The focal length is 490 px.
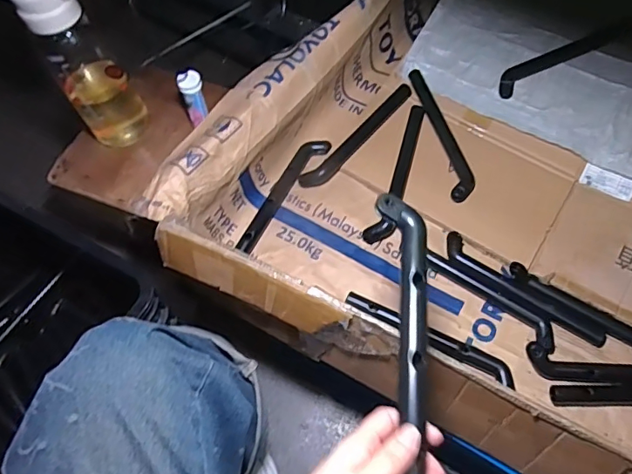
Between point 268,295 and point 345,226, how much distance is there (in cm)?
20.4

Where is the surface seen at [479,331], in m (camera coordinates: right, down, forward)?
(0.222, 0.128, 0.652)

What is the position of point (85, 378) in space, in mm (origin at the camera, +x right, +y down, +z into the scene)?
(-187, 116, 422)

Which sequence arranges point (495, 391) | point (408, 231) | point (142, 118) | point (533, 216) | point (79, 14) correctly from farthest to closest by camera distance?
point (142, 118) → point (533, 216) → point (79, 14) → point (495, 391) → point (408, 231)

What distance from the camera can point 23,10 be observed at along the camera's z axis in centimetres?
60.3

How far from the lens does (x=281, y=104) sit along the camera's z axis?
687 millimetres

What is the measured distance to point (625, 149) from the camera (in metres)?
0.706

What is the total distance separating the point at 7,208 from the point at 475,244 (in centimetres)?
67.8

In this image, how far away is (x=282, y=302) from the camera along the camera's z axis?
573mm

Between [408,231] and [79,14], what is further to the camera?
[79,14]

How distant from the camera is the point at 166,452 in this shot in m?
0.431

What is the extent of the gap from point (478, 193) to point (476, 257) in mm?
104

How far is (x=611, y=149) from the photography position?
0.712 meters

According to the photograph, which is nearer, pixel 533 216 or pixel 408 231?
pixel 408 231

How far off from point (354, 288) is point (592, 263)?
339 millimetres

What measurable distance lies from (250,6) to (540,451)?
898 mm

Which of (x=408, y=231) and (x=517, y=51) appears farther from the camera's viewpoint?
(x=517, y=51)

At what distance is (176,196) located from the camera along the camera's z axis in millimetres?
620

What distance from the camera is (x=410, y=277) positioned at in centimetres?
40.2

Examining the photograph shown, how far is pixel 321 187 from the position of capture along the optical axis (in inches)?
29.80

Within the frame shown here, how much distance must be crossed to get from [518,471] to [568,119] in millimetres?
515

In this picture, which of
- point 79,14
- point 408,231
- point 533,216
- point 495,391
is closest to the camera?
point 408,231

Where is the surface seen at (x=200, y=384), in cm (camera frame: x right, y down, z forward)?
(-10.7, 13.9, 47.4)
